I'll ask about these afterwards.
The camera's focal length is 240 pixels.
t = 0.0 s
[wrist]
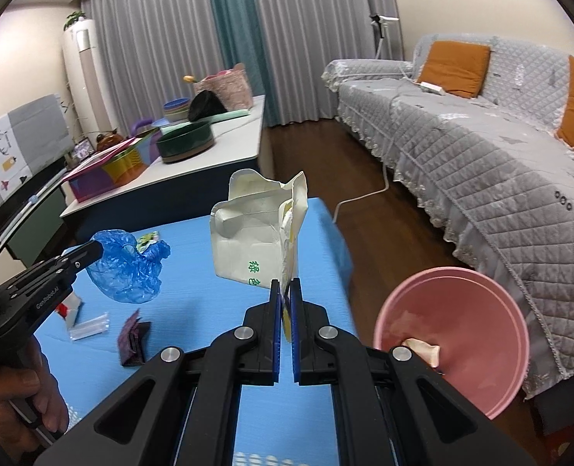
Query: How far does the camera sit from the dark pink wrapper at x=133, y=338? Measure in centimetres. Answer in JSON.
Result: {"estimate_cm": 23.5}
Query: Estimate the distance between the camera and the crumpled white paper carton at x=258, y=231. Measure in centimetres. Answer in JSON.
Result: {"estimate_cm": 19.1}
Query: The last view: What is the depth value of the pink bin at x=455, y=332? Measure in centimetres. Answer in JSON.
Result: {"estimate_cm": 33.2}
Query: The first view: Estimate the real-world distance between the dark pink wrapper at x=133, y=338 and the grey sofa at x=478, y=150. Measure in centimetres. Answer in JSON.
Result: {"estimate_cm": 75.5}
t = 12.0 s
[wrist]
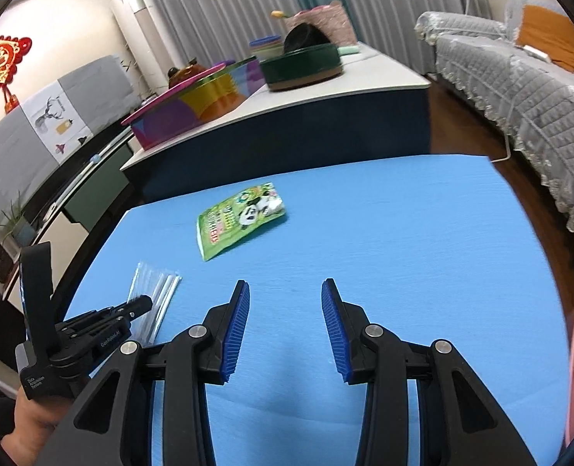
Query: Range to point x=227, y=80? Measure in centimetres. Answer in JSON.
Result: {"estimate_cm": 32.4}
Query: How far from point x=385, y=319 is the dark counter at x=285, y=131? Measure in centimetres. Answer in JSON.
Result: {"estimate_cm": 25.8}
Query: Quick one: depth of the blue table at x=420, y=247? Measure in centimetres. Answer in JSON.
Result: {"estimate_cm": 19.0}
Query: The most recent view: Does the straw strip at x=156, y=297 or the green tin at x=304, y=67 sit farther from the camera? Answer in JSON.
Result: {"estimate": "green tin"}
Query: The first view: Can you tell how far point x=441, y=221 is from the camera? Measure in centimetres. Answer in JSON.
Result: {"estimate_cm": 63.6}
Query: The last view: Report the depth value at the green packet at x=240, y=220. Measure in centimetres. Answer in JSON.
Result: {"estimate_cm": 28.3}
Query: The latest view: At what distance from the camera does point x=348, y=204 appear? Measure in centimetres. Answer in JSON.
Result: {"estimate_cm": 25.6}
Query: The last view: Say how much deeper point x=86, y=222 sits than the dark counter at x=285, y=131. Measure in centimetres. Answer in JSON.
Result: {"estimate_cm": 63.2}
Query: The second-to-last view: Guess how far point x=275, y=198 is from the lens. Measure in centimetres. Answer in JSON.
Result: {"estimate_cm": 17.7}
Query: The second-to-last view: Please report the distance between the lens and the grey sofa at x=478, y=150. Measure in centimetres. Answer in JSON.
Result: {"estimate_cm": 40.6}
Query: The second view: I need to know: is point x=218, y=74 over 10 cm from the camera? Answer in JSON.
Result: {"estimate": true}
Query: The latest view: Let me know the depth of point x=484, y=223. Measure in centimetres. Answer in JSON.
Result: {"estimate_cm": 17.7}
